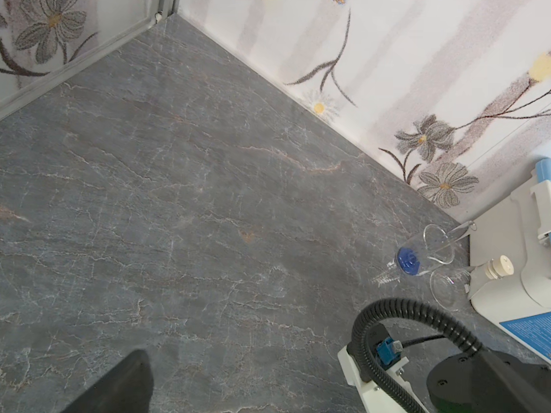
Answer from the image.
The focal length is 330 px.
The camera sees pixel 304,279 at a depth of 16.9 inches.
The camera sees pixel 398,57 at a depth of 19.8 inches.
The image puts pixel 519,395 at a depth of 2.8 inches.
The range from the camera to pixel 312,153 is 21.2 inches.
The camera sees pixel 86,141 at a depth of 15.5 inches.
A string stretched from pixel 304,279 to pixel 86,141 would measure 11.8 inches.
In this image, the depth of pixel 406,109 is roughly 21.7 inches.
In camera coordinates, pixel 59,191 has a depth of 14.1 inches.
